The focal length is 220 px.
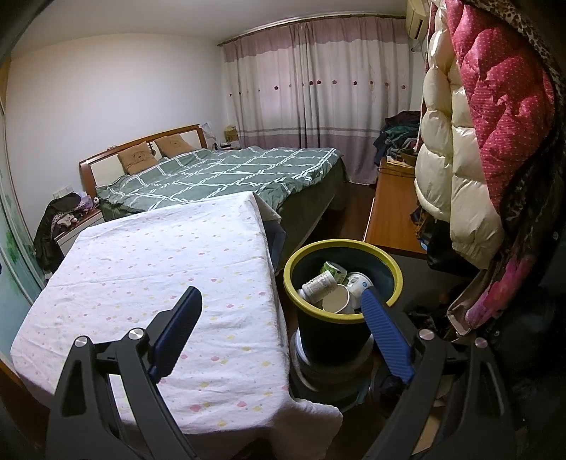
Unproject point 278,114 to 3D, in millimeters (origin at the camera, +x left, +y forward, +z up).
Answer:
(35, 2955, 1770)

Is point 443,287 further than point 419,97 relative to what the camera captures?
No

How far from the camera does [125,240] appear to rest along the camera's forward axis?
48.3 cm

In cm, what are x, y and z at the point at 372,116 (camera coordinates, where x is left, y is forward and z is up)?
(-120.7, 238.9, 151.7)

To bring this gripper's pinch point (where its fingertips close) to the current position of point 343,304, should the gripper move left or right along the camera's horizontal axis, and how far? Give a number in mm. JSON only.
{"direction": "right", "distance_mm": 124}

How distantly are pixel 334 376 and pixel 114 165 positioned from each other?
2.713 m

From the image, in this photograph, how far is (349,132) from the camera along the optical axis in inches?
103.66

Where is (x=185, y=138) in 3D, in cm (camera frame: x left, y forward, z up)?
(136.0, 271.0, 134.7)

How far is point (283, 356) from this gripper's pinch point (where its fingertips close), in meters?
0.141

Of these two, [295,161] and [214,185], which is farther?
[295,161]

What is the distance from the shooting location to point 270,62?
257.5 cm

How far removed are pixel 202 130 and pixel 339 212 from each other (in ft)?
7.885

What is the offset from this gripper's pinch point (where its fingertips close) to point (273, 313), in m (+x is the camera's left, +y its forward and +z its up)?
(0.011, 0.147, -0.073)

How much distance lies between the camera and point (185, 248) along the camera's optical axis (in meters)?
0.427

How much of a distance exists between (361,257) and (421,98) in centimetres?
289.4

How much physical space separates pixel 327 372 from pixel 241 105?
12.071 feet

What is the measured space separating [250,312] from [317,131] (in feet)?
9.946

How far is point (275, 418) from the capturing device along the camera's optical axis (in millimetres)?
155

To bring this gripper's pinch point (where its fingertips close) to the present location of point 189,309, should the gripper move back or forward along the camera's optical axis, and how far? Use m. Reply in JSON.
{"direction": "back", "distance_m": 0.035}

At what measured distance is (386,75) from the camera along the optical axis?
2047 millimetres

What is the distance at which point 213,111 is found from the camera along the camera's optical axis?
312.6 centimetres

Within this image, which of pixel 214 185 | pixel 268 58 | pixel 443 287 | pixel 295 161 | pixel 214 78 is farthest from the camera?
pixel 214 78

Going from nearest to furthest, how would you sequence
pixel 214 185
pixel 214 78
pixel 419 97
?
pixel 214 185, pixel 419 97, pixel 214 78

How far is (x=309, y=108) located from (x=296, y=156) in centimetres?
133.6

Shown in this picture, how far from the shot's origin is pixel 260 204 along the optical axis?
63.6cm

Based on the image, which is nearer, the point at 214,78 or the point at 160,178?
the point at 160,178

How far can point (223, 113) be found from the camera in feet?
10.920
